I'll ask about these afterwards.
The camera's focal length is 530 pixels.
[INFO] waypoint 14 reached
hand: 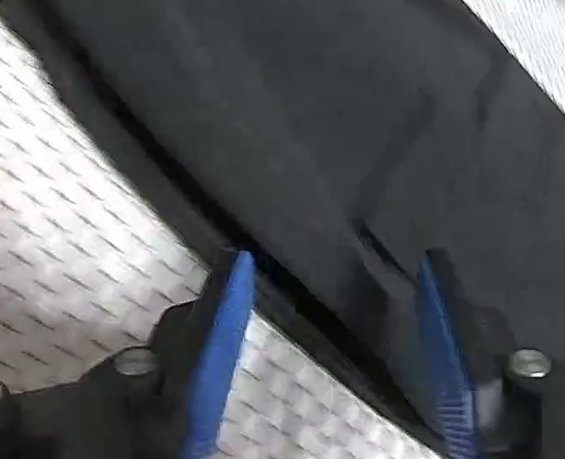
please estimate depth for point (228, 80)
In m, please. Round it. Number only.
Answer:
0.18
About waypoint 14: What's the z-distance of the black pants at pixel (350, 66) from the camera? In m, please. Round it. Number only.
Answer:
0.21
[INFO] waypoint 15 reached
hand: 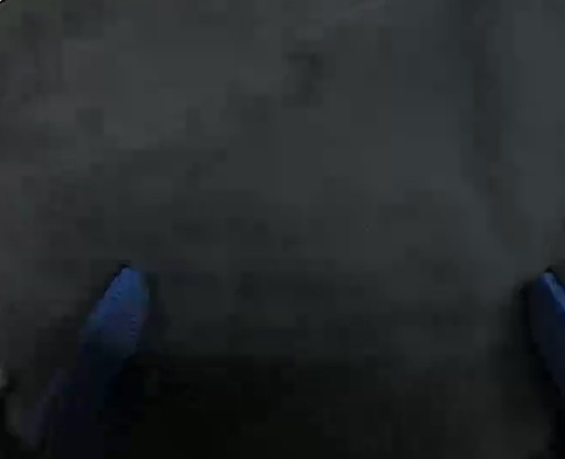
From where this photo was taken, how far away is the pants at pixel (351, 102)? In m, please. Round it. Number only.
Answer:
0.13
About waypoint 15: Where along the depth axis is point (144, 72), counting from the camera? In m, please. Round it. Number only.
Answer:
0.14
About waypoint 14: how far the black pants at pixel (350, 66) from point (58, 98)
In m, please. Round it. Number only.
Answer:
0.12
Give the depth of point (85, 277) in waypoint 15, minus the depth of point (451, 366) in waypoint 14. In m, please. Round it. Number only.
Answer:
0.04
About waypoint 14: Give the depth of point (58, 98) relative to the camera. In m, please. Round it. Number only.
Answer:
0.16
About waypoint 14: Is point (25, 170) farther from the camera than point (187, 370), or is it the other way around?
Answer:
point (25, 170)
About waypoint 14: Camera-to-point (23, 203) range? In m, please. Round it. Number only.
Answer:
0.14
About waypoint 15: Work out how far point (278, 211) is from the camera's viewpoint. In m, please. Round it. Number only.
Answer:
0.13
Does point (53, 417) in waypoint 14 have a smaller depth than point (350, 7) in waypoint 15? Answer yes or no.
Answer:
yes
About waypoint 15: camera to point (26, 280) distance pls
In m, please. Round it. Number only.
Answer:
0.13
